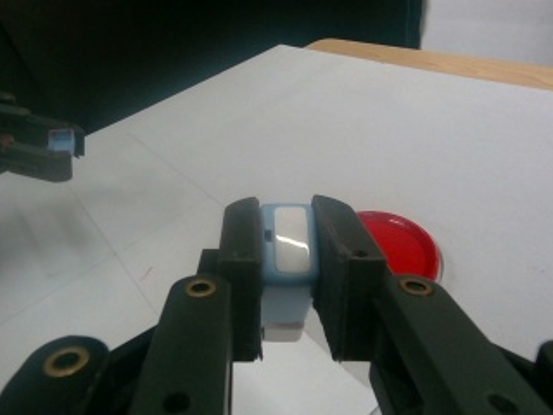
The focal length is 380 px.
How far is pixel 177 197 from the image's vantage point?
1.075 ft

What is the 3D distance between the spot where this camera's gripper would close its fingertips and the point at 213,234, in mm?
179

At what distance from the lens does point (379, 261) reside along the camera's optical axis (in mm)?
75

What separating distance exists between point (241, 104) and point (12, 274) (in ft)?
0.970

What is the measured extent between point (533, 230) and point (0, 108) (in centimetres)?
36.1

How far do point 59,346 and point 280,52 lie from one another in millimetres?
566

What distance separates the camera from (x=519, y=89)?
1.201 feet

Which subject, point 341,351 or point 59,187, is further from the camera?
point 59,187

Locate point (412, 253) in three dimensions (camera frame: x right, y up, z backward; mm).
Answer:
(78, -26, -222)

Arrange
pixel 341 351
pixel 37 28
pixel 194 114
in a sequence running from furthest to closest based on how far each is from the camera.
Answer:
pixel 37 28 → pixel 194 114 → pixel 341 351

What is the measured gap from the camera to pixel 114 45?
0.914m

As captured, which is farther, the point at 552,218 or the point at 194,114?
the point at 194,114

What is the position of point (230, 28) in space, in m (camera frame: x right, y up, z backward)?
(-0.125, 0.483, -1.004)

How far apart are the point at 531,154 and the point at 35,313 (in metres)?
0.377

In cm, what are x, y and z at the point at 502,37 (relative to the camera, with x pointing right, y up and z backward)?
(82.8, 62.8, -143.3)

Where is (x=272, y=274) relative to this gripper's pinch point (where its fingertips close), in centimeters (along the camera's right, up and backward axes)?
(-0.2, -0.7, 2.5)

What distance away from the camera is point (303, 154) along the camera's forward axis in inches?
13.62

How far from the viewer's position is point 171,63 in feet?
3.227

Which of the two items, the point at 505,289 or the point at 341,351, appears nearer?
the point at 341,351

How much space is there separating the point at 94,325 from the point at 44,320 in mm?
42

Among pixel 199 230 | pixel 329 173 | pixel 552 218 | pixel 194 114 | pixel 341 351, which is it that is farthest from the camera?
pixel 194 114

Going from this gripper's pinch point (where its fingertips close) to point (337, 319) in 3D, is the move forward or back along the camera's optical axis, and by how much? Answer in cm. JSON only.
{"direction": "back", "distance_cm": 3.4}

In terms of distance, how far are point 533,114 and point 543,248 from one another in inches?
6.21

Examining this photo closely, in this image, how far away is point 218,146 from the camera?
0.386 metres

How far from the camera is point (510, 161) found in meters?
0.288

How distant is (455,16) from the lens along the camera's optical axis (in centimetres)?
145.5

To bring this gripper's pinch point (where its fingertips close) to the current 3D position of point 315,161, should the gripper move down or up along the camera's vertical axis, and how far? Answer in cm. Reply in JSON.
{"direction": "up", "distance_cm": 4.9}
